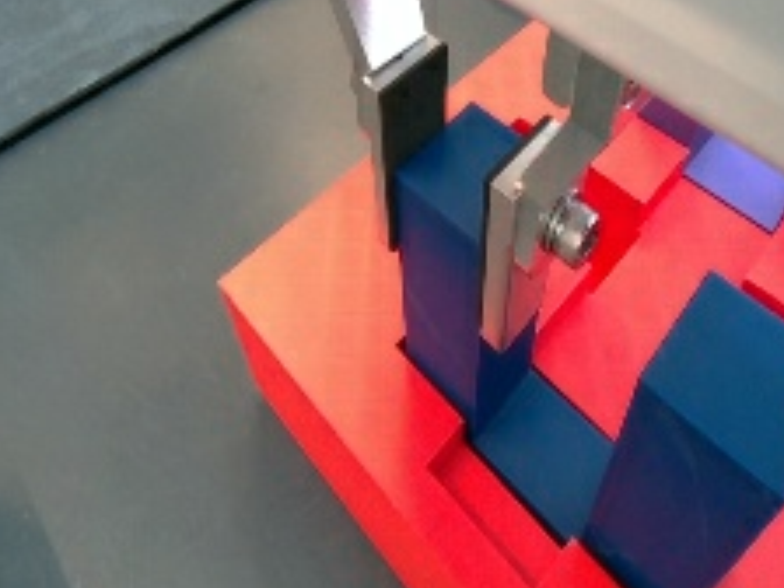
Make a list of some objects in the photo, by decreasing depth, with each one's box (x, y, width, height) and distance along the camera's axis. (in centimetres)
purple block: [640, 98, 70, 52]; 22.8 cm
red block: [581, 119, 109, 168]; 21.6 cm

